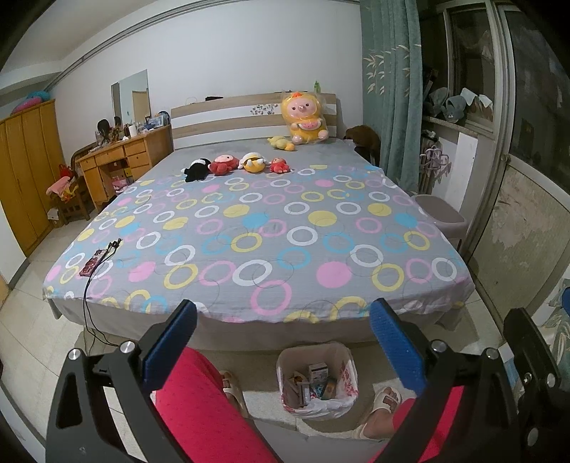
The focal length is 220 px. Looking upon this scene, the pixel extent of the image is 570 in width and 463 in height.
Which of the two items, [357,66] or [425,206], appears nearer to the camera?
[425,206]

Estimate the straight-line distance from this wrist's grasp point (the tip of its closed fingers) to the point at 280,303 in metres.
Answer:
0.409

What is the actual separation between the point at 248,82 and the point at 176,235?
190.8 cm

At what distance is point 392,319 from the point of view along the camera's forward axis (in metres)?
0.090

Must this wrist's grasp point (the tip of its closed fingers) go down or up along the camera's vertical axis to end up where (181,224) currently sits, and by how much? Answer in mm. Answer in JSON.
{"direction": "up", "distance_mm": 94}

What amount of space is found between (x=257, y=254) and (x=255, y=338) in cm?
25.2

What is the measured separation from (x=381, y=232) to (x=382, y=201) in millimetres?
259

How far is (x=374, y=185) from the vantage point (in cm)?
107.2

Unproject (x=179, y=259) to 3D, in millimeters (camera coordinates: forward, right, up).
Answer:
(658, -342, -66)

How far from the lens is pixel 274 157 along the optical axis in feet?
5.071

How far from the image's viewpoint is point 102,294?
515 millimetres

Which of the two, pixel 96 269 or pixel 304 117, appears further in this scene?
pixel 304 117

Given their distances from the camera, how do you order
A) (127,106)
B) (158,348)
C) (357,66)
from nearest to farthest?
(158,348) → (357,66) → (127,106)

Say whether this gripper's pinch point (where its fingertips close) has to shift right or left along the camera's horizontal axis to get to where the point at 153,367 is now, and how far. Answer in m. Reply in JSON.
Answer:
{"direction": "left", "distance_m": 0.053}

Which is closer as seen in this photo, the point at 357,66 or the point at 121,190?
the point at 357,66

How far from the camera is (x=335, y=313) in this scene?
508 millimetres

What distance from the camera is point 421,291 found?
20.09 inches

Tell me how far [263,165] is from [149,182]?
85.1cm

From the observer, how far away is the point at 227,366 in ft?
2.563

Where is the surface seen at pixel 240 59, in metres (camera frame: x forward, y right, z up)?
(1.644, -0.441, 1.842)

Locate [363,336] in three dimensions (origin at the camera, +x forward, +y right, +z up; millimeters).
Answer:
(636, 265, -321)

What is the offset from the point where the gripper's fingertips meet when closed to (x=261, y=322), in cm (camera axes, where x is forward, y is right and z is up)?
(36.4, -5.2, -16.4)

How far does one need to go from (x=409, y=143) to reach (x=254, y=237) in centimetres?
118.0

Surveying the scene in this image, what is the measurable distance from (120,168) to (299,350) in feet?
8.522

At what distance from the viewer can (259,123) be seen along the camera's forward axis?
2007mm

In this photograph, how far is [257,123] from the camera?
200.7 centimetres

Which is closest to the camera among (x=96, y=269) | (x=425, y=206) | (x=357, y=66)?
(x=96, y=269)
